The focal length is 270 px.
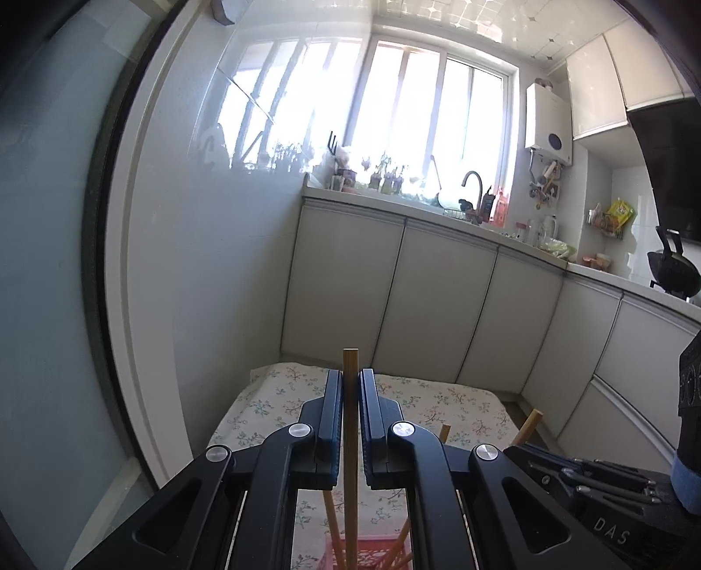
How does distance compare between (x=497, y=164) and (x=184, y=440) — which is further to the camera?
(x=497, y=164)

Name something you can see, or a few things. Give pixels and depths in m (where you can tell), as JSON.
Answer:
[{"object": "tap", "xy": [479, 192], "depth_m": 1.256}, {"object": "sunny window", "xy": [421, 105]}, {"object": "shiny white wall", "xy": [210, 228], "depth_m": 0.429}]

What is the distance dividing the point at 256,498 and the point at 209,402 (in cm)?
60.4

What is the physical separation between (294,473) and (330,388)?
4.3 cm

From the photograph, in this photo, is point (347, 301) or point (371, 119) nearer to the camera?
point (347, 301)

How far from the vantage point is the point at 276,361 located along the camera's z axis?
1115 mm

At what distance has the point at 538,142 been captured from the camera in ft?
3.670

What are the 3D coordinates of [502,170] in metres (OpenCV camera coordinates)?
(1.003, -0.916, 1.422)

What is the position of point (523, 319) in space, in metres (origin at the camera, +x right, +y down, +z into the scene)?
(0.766, 0.052, 1.030)

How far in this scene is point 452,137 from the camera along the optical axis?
1424 millimetres

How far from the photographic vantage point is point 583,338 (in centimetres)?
78.0

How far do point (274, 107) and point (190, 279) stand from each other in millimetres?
451

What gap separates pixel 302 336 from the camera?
44.07 inches

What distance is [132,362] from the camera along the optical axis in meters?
0.148

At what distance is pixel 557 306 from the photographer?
0.993m

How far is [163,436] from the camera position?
0.626ft

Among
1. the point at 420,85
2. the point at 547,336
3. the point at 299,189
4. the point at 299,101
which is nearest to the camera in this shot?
the point at 299,101

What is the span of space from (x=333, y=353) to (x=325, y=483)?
1.076 meters
